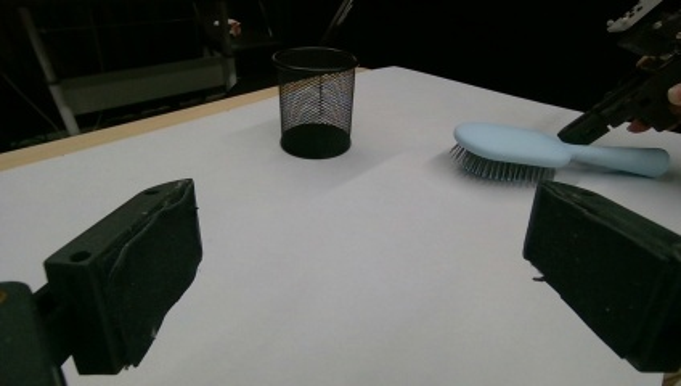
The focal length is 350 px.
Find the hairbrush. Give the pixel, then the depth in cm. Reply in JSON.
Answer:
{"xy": [506, 145], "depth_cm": 34.8}

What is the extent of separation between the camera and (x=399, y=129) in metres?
0.460

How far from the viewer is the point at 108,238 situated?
6.4 centimetres

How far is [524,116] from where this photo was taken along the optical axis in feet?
1.714

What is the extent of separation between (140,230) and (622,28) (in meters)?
0.435

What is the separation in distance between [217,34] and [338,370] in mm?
2051

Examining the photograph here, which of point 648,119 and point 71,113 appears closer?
point 648,119

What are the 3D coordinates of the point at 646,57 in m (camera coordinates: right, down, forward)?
(0.297, -0.132, 0.336)

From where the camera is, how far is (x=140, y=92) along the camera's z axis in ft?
5.064

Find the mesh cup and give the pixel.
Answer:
[315, 100]

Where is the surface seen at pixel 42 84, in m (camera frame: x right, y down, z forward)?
(-1.206, -0.440, 1.400)

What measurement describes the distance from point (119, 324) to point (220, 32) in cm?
190.4

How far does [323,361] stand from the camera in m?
0.194

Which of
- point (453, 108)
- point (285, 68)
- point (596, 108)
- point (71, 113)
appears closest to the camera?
point (285, 68)

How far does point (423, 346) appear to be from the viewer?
203 mm

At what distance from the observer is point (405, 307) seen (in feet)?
0.739

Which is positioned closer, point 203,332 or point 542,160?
point 203,332

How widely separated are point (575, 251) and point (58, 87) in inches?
67.40

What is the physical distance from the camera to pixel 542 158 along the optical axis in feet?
1.128
